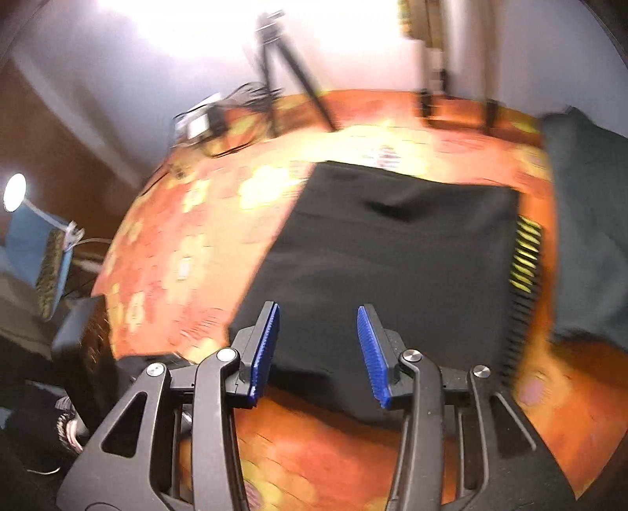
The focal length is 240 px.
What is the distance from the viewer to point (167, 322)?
0.891 ft

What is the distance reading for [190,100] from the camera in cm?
52.4

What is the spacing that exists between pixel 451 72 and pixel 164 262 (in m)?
0.536

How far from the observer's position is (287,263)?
0.788ft

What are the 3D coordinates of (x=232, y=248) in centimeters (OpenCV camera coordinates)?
(-10.2, 0.0, 28.5)

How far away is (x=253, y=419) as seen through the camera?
18.3cm

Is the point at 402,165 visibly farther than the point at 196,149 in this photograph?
No

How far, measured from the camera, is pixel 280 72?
1.232 ft

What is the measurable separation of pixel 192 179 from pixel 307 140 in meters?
0.239

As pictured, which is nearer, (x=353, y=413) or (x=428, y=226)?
(x=353, y=413)

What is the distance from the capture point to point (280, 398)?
0.186 m

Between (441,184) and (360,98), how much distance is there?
24.3 cm

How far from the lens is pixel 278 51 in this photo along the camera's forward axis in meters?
0.236

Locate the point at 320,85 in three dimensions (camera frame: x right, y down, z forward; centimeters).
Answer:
(1.1, -30.5, 38.1)

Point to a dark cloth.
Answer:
[589, 220]

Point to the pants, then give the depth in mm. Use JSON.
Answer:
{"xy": [393, 260], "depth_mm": 206}

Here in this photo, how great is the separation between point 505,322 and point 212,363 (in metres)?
0.190

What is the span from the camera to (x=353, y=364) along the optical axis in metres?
0.165

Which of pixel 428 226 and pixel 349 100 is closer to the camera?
pixel 428 226
